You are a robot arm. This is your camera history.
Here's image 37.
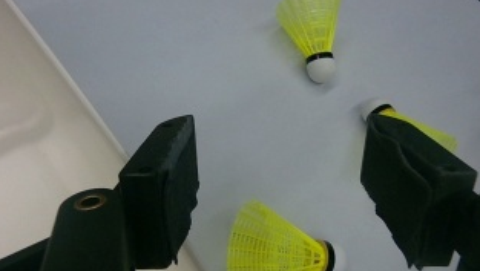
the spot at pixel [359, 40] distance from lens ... 37.2 centimeters
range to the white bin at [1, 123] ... 25.4 centimeters
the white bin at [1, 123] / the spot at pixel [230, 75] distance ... 18.6 centimeters
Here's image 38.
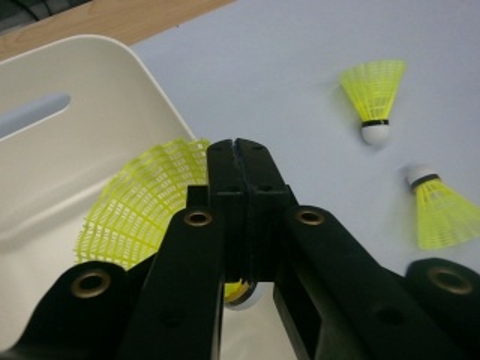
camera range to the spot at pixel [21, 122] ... 31.9 centimeters
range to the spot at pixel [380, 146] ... 37.7 centimeters
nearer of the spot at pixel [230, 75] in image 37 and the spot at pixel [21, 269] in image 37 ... the spot at pixel [21, 269] in image 37
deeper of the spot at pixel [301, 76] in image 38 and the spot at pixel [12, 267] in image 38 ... the spot at pixel [301, 76] in image 38
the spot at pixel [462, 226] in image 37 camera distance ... 7.3 centimeters
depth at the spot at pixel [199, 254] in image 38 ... 6.7 centimeters
